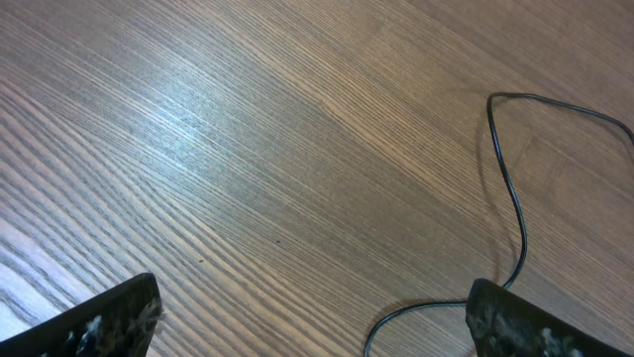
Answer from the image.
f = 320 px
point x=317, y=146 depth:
25.0 cm.
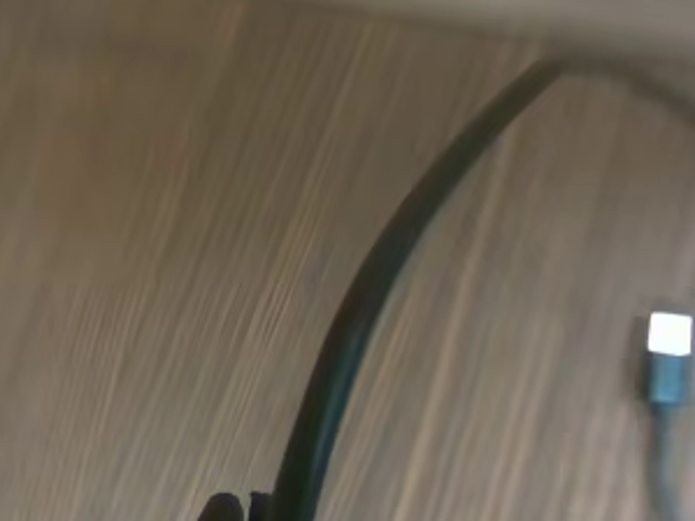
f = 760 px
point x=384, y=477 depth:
28.4 cm.
